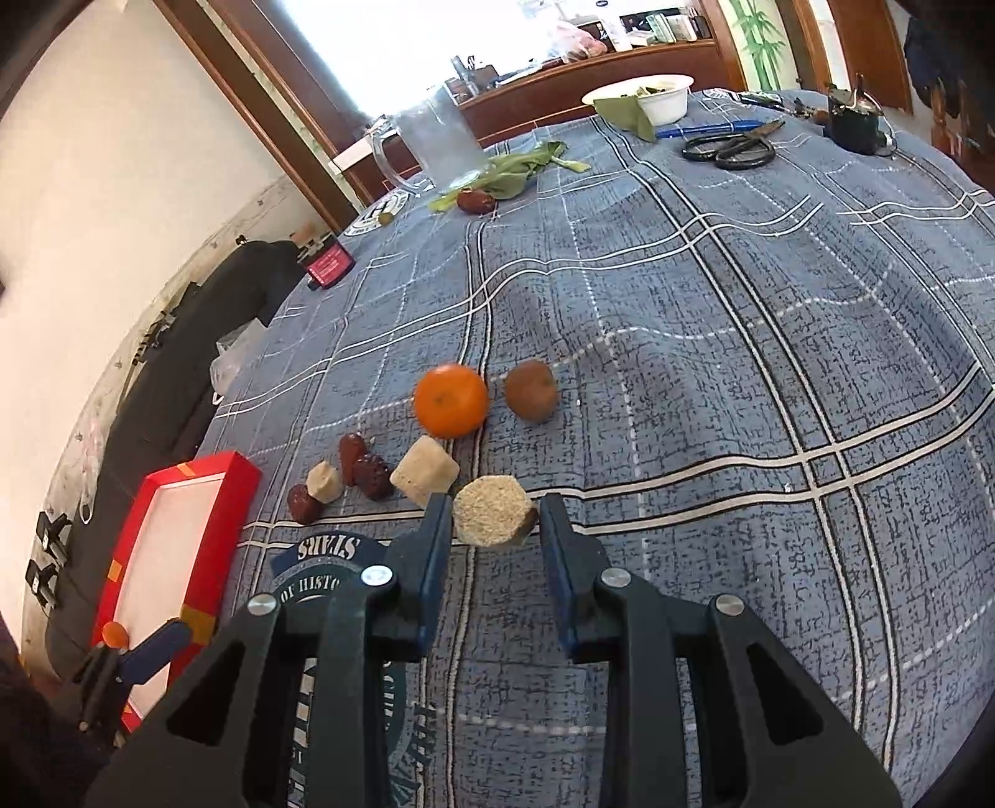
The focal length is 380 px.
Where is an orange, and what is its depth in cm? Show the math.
Position in the image: (451, 394)
Opposite edges: (413, 401), (488, 401)
Span in pixels = 488 − 413 = 75 px
True span ≈ 3.4 cm
Distance = focal length × true span ÷ span in pixels = 380 × 3.4 ÷ 75 = 17.2 cm
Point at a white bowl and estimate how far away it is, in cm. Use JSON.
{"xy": [665, 107], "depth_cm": 30.2}
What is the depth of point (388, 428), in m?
0.214
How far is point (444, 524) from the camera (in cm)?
10.2
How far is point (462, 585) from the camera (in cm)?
13.8
